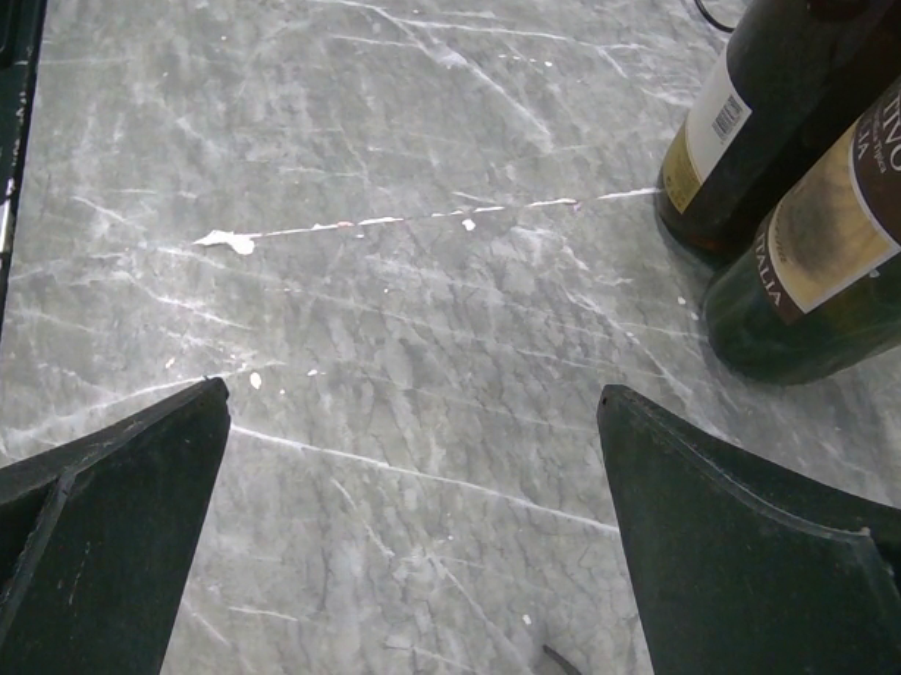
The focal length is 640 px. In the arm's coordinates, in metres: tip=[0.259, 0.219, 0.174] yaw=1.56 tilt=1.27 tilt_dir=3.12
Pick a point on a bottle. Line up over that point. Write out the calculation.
Bottle: pixel (900, 238)
Going straight down, the gripper lands at: (421, 495)
Gap right in the image ≈ 0.151 m
Gap up in the image ≈ 0.059 m
Image right, in the arm's axes = (cos(yaw), sin(yaw)) = (cos(1.56), sin(1.56)) = (0.011, 1.000)
Image up, in the arm's axes = (-sin(yaw), cos(yaw)) = (-1.000, 0.011)
Move = gap right × image right + gap up × image up = 0.151 × (0.011, 1.000) + 0.059 × (-1.000, 0.011) = (-0.057, 0.152) m
New position = tip + move = (0.259, 0.219) + (-0.057, 0.152) = (0.202, 0.371) m
Distance to move = √((-0.057)² + 0.152²) = 0.162 m
Lined up already (within 0.02 m)? 0.162 ≥ 0.02, so no
